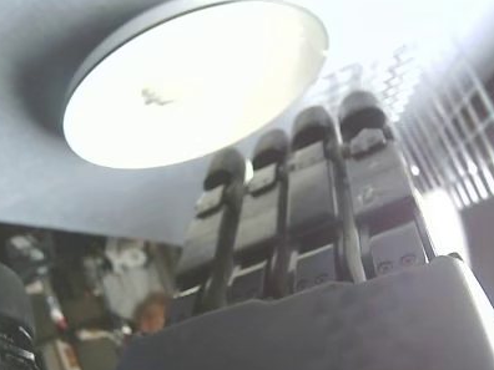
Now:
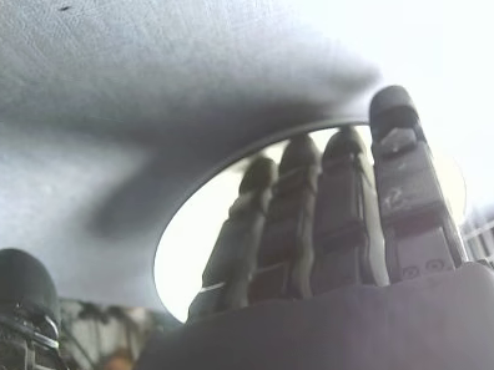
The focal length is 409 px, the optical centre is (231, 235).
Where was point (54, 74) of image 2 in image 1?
out of view
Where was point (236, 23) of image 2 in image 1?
out of view
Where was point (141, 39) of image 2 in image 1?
out of view
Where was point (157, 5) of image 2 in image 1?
out of view
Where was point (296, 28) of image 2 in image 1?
out of view
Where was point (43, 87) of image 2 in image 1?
out of view
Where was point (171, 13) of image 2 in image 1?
out of view
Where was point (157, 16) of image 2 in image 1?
out of view
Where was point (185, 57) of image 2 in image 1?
out of view
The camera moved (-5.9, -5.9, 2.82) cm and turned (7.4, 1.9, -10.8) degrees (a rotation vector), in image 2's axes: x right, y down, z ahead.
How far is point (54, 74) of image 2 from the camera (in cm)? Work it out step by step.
Same point in image 1: out of view, so can't triangulate
Depth: about 12.4 cm
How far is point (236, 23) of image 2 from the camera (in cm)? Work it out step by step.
Same point in image 1: out of view, so can't triangulate
Depth: about 12.0 cm
